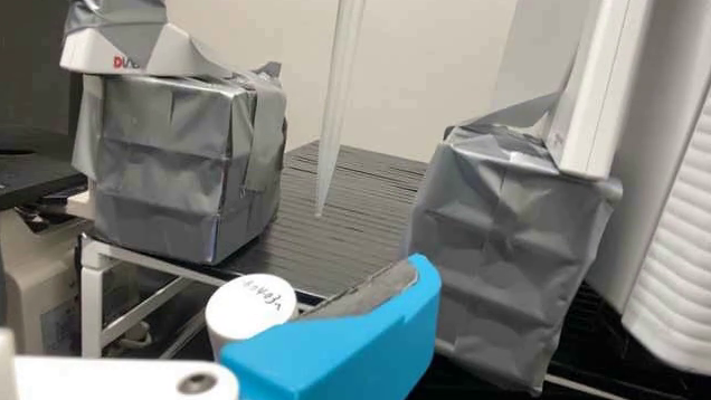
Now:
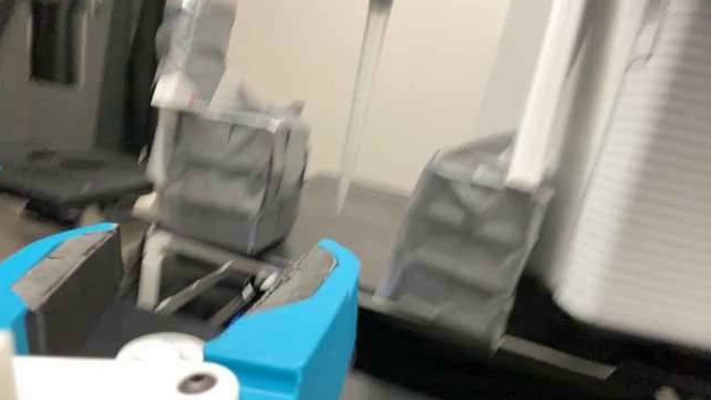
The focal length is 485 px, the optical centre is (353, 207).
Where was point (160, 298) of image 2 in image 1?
[106, 321]
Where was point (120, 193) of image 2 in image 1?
[45, 190]
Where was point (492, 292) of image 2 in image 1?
[536, 318]
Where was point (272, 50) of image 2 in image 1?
[252, 4]
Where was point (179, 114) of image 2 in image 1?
[103, 83]
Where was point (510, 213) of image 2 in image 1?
[563, 212]
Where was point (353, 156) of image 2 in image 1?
[337, 136]
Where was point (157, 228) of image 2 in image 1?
[90, 240]
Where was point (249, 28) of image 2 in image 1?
out of view
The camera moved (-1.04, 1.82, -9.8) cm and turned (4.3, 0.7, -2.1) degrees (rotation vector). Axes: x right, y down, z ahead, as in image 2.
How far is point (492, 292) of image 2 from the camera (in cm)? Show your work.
Same point in image 1: (536, 318)
Lens distortion: small
Corrected for the turn = (536, 318) rotated by (-4.3, -0.7, 2.1) degrees = (528, 363)
Disparity in y = 363 - 292 = 71 px
Pixels from centre = 363 - 207 = 156 px
Depth = (focal length × move down - pixels from centre × move ahead) / disparity = (485 × 1.82 - 156 × (-9.8)) / 71 = (882.7 - (-1528.8)) / 71 = 2411.5 / 71 = 34.0 cm
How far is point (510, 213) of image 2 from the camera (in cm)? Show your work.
Same point in image 1: (563, 212)
Lens distortion: small
Corrected for the turn = (563, 212) rotated by (-4.3, -0.7, 2.1) degrees = (556, 256)
Disparity in x = 556 - 510 = 46 px
Pixels from centre = 556 - 353 = 203 px
Depth = (focal length × move right - pixels from centre × move ahead) / disparity = (485 × (-1.04) - 203 × (-9.8)) / 46 = (-504.4 - (-1989.4)) / 46 = 1485 / 46 = 32.3 cm
